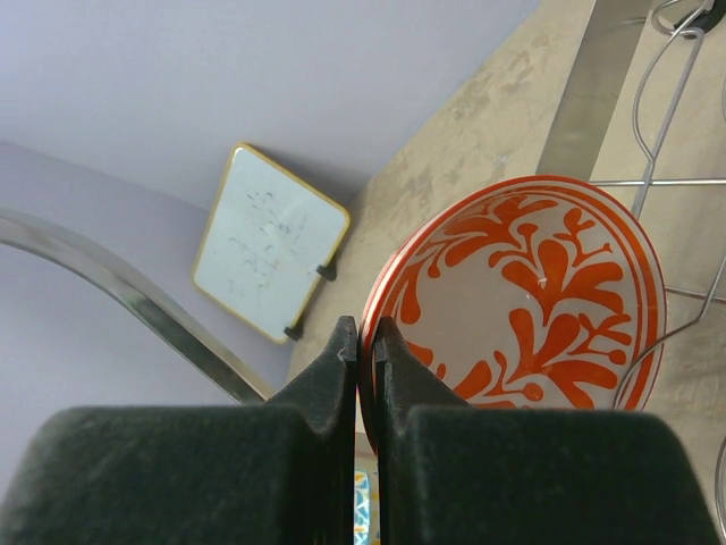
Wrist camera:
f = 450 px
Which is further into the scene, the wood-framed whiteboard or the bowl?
the wood-framed whiteboard
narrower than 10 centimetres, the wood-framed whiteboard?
no
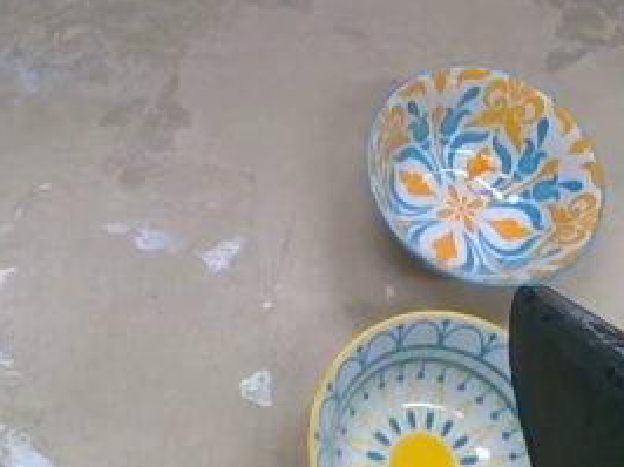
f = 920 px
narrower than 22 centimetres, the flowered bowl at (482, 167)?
yes
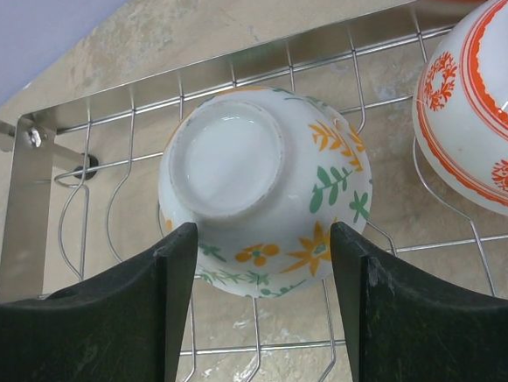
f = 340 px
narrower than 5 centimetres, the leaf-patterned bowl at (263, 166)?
no
